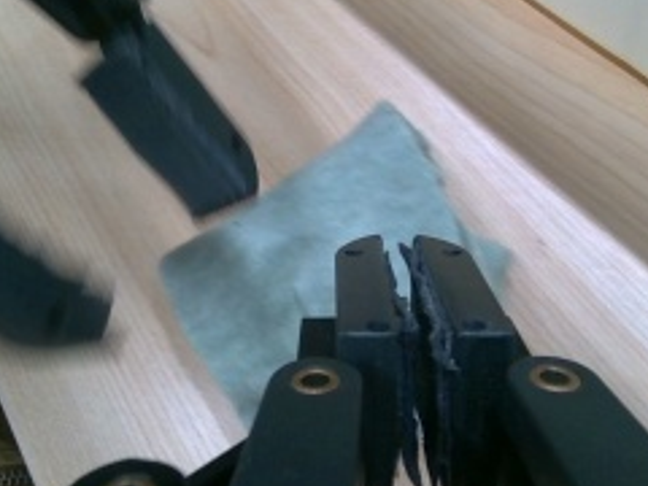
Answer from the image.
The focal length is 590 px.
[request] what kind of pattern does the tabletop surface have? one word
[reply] woodgrain
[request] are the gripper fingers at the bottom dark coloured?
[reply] yes, they're dark, almost black.
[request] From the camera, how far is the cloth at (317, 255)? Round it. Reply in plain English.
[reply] Around 18 cm.
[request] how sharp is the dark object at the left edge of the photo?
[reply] quite blurry
